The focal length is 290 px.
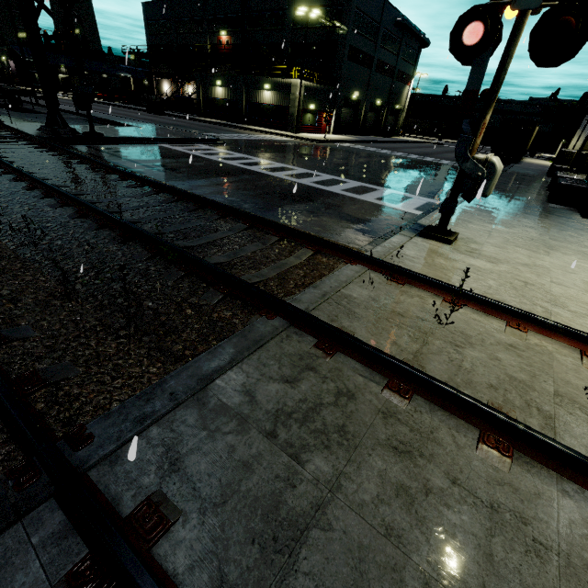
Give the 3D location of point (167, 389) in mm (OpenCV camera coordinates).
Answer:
(-1041, 784, 2424)

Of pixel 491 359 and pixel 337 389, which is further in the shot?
pixel 491 359

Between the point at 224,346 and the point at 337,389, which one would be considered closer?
the point at 337,389

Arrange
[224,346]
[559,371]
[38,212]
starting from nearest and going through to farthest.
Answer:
1. [224,346]
2. [559,371]
3. [38,212]

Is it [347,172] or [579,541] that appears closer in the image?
[579,541]

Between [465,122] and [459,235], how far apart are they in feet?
7.88

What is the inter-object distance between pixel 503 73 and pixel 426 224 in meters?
3.11

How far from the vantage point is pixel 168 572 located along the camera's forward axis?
151cm

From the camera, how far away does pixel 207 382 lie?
8.30 ft

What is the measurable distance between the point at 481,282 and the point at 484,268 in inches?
27.4

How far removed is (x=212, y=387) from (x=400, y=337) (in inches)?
83.6

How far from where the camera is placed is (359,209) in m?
9.07

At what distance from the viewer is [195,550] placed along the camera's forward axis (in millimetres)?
1595

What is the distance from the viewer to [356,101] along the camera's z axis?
40.8 m

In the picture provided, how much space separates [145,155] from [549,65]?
44.5 ft

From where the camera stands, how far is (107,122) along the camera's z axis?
22938 mm

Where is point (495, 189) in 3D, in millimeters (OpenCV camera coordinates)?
(9271, -4794, 13516)

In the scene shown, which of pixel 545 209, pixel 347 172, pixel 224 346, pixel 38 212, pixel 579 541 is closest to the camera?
pixel 579 541

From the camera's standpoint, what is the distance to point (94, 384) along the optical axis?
2.50 metres

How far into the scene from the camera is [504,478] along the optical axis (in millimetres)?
2115

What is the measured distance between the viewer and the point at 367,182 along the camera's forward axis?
43.0 feet

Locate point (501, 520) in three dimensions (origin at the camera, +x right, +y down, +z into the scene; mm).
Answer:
(1325, 1449, 1881)

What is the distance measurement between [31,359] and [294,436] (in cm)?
243
